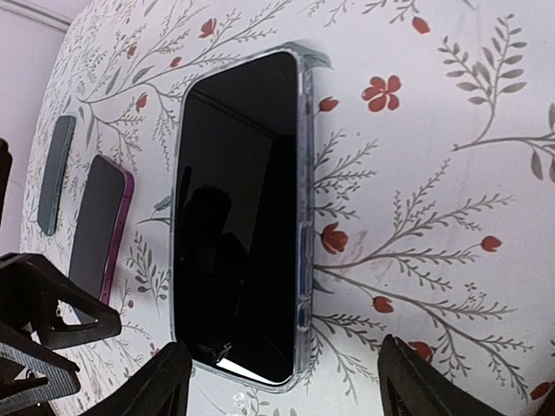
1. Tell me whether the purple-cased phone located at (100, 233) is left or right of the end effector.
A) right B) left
B
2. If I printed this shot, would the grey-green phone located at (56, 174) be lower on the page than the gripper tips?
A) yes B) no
B
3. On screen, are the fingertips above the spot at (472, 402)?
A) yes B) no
A
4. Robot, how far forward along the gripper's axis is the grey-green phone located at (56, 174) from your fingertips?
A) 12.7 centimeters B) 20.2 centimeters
B
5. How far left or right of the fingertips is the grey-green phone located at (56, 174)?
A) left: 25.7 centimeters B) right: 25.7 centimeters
A
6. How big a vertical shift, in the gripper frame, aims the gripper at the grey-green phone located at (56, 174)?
up: 0.4 centimeters
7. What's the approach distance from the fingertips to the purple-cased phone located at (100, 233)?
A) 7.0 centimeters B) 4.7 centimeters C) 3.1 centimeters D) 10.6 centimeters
D
